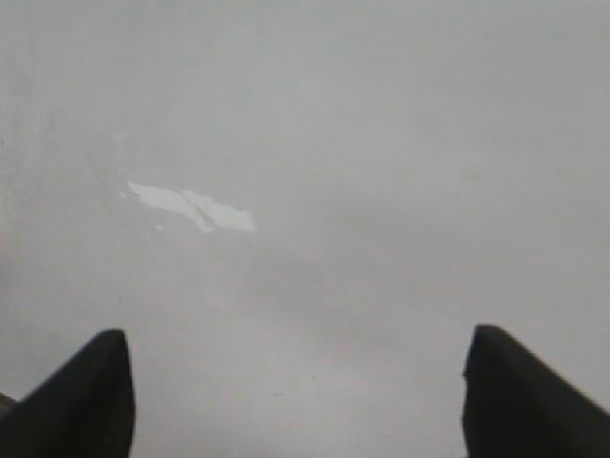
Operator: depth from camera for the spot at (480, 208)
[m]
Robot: Close to 0.211 m.
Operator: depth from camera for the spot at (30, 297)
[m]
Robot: Close to 0.287 m.
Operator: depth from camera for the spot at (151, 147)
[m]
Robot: Close to 0.261 m.
